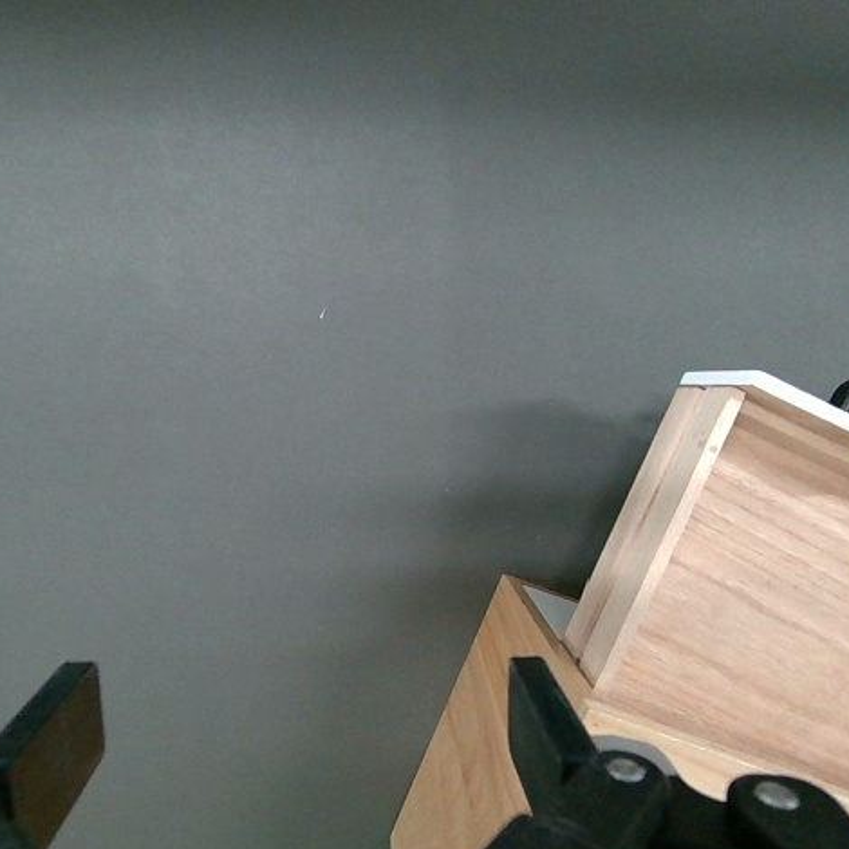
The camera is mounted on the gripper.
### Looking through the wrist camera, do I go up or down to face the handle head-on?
Up

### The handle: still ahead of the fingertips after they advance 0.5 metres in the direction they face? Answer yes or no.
No

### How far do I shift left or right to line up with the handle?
Right by 0.302 metres

